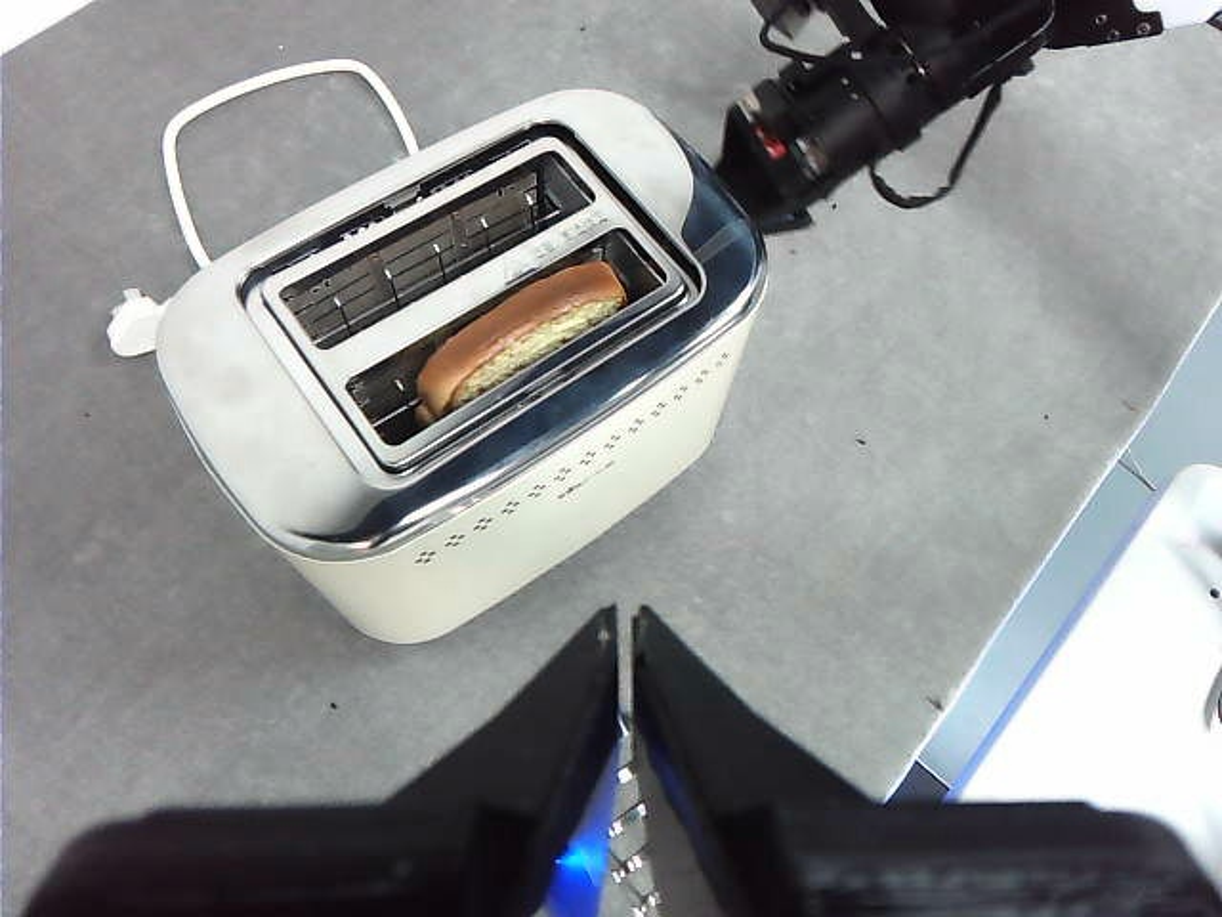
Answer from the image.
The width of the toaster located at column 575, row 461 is 251 millimetres.
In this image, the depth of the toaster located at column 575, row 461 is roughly 365 millimetres.
